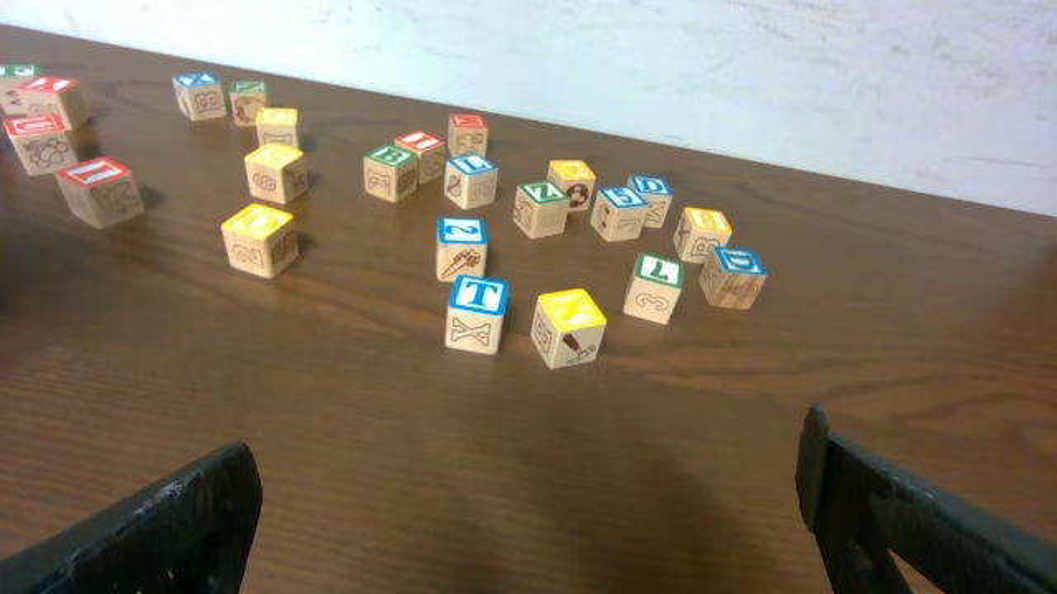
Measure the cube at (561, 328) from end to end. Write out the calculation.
Real size ≈ 4.3 cm
Endpoints: (531, 334), (605, 322)
Apparent size = √((605 − 531)² + (334 − 322)²) = 75 px
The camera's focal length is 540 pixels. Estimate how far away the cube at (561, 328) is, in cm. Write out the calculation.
Depth = focal length × real size ÷ apparent size = 540 × 4.3 ÷ 75 = 31.0 cm
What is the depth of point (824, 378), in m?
0.321
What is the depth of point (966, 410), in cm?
31.6
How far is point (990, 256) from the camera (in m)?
0.471
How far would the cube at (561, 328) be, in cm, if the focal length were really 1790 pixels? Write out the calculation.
Depth = focal length × real size ÷ apparent size = 1790 × 4.3 ÷ 75 = 102.6 cm
